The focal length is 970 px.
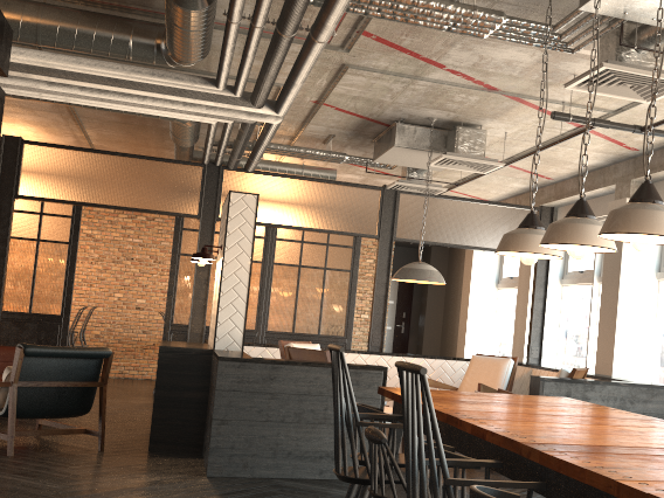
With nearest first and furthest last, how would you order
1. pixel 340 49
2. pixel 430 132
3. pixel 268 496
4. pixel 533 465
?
pixel 533 465 < pixel 268 496 < pixel 340 49 < pixel 430 132

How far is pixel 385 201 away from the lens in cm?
1154

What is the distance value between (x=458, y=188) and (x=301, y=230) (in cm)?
247

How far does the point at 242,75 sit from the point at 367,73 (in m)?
1.35

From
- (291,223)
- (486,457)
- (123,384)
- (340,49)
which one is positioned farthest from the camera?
(123,384)

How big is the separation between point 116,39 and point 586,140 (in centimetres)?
457

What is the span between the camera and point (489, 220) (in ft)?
38.4

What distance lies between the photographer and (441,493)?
3990mm

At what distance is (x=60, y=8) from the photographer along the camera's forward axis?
269 inches

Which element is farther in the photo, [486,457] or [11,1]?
[11,1]

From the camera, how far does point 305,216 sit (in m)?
11.4

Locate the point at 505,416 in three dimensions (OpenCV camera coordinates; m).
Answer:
(0.73, 0.71, 4.06)

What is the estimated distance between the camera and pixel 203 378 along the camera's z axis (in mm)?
8158

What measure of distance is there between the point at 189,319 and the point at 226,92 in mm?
4148

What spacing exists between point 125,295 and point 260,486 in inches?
375

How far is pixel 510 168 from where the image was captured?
37.6ft

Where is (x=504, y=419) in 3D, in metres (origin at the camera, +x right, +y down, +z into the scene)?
(0.71, 0.70, 3.95)

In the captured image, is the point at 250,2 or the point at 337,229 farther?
the point at 337,229

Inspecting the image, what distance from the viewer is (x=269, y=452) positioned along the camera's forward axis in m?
7.03

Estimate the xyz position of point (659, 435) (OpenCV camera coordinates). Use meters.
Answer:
(1.28, 0.74, 3.66)

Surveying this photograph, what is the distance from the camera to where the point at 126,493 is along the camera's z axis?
621 centimetres

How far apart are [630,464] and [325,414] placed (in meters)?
4.50
